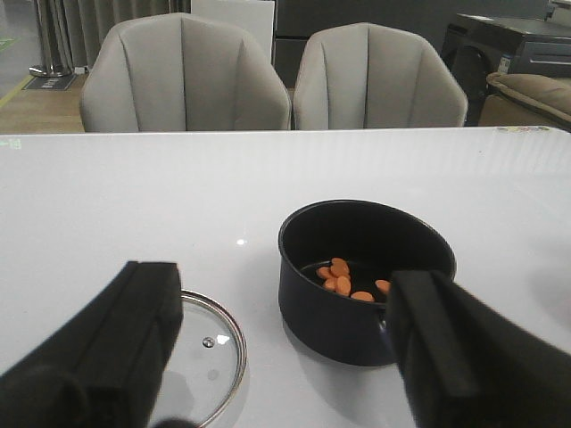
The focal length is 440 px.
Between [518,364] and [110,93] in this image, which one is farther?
[110,93]

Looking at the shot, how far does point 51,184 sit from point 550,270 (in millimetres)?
699

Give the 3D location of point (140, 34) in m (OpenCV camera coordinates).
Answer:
(-0.343, -0.376, 1.036)

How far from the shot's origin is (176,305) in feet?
0.348

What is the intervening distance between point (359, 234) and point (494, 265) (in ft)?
0.630

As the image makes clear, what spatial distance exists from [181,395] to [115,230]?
266mm

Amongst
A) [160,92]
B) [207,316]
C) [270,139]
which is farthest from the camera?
[160,92]

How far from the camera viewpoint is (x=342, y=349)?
394 mm

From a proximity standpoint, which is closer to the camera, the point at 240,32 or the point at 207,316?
the point at 207,316

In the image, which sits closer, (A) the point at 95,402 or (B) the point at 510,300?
(A) the point at 95,402

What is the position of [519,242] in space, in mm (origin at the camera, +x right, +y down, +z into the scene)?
(324, 66, 613)

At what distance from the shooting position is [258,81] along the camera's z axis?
108.0 cm

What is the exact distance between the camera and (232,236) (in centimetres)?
57.1

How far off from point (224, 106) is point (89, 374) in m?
1.085

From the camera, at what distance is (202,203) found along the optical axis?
0.640m

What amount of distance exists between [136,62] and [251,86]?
274 mm

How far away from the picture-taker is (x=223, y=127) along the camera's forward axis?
1139 mm

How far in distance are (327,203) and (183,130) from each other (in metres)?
0.745

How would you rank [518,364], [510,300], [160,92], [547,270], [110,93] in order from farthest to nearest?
[160,92] > [110,93] > [547,270] > [510,300] > [518,364]

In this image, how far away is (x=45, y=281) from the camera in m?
0.478

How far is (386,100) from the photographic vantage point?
48.40 inches

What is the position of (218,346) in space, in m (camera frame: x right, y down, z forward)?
(-0.065, 0.145, 0.419)

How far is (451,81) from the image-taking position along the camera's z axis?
3.834ft
